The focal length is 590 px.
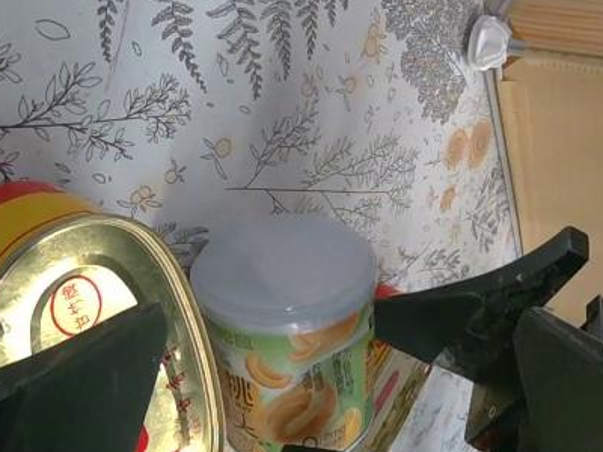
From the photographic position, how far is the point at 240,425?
0.243 m

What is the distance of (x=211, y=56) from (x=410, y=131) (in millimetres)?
167

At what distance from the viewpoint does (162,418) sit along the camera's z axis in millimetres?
210

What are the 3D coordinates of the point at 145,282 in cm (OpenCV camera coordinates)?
(-4.8, 1.8, 18.6)

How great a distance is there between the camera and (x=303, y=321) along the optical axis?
0.689 feet

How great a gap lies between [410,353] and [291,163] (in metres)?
0.115

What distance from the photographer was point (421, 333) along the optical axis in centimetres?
28.9

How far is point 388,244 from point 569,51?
16.6cm

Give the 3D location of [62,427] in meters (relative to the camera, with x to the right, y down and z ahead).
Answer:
(-0.040, 0.034, 0.101)

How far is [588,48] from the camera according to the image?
34.9 cm

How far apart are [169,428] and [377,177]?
19.2 cm

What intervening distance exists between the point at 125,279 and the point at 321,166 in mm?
147

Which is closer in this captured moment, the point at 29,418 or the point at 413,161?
the point at 29,418

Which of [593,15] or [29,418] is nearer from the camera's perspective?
[29,418]

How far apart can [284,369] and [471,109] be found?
0.896ft

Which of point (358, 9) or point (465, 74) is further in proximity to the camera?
point (465, 74)

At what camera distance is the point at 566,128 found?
1.338 ft

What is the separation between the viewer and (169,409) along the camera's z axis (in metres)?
0.212

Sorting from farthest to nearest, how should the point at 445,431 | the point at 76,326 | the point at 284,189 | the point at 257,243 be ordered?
1. the point at 445,431
2. the point at 284,189
3. the point at 257,243
4. the point at 76,326

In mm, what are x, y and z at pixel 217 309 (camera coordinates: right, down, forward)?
(-30, 30, 215)

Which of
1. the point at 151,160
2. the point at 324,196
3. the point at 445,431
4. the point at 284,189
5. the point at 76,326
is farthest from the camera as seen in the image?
the point at 445,431

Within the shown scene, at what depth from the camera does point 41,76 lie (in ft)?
0.603

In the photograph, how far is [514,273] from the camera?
0.837 feet
